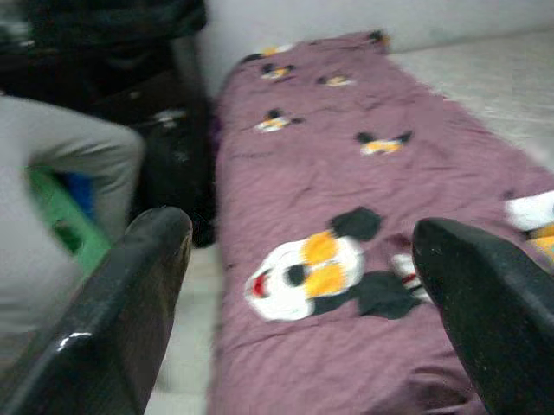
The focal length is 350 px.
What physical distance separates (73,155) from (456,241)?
945 millimetres

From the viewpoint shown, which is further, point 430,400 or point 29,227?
point 29,227

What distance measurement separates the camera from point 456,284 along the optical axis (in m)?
0.081

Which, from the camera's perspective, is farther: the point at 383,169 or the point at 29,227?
the point at 383,169

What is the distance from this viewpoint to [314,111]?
39.40 inches

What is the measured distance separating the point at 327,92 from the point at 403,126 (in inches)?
12.55

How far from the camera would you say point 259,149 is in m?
0.883

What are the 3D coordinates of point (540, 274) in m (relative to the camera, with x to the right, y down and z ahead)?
(0.047, 0.012, 0.064)

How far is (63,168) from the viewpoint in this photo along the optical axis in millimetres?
856

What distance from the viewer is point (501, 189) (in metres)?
0.610

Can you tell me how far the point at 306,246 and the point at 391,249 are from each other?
0.431ft

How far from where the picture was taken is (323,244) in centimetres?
56.5

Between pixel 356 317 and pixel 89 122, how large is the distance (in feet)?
2.628

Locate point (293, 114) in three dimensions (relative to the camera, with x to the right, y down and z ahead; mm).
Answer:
(34, -261, 1006)

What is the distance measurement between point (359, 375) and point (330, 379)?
31mm

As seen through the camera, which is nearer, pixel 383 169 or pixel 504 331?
pixel 504 331

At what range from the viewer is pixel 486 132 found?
2.662 ft

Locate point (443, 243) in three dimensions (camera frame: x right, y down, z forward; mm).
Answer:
(39, 9, 86)

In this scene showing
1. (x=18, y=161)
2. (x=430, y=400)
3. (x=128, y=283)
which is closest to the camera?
(x=128, y=283)

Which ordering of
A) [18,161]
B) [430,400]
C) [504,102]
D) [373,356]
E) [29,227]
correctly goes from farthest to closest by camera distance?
[504,102] → [18,161] → [29,227] → [373,356] → [430,400]

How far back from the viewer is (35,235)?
1.981ft

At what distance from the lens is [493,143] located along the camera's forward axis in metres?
0.758

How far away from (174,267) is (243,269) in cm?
47.8
